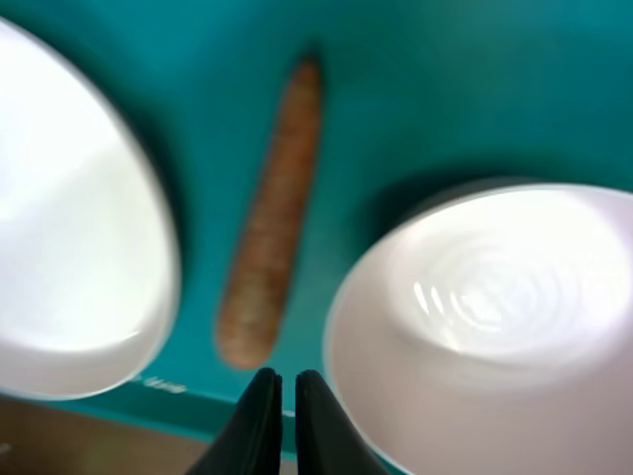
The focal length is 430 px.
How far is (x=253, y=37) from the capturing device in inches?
5.99

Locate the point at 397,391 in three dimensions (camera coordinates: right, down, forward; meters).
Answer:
(0.033, 0.064, 0.181)

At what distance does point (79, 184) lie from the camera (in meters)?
0.18

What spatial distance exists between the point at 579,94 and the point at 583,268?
0.07 metres

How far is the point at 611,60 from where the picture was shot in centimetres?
14.4

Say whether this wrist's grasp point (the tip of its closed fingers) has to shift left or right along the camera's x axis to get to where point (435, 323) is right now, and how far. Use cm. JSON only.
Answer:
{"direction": "right", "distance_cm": 5.8}

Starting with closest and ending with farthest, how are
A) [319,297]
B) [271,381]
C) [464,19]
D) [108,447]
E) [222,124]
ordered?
[271,381] < [464,19] < [222,124] < [319,297] < [108,447]

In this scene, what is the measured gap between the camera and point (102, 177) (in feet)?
0.58

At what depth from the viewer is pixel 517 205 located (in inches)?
6.42

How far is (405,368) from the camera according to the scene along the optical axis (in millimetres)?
186

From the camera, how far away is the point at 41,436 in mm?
264

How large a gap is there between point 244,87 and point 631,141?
13.7 cm

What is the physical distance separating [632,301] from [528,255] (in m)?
0.04

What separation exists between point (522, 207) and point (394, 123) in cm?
5.7

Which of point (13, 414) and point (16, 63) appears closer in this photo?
point (16, 63)

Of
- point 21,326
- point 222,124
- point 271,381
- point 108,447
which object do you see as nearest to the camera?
point 271,381

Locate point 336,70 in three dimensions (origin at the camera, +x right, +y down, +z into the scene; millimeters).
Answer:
(7, -60, 154)

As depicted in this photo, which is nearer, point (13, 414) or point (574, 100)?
point (574, 100)

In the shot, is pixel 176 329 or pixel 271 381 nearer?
pixel 271 381

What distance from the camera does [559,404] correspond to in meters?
0.18

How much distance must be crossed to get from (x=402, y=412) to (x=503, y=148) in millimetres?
111

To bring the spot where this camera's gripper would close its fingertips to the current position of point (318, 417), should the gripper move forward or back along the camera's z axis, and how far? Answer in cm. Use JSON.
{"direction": "back", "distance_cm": 2.4}

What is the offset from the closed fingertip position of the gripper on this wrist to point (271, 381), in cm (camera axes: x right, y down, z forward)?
(-0.2, -0.6, -1.0)

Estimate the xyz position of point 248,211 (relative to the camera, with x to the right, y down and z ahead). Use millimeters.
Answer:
(-26, -10, 164)

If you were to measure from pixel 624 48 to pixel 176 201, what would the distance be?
170 mm

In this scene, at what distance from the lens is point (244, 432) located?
0.213 ft

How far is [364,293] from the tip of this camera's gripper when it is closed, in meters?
0.09
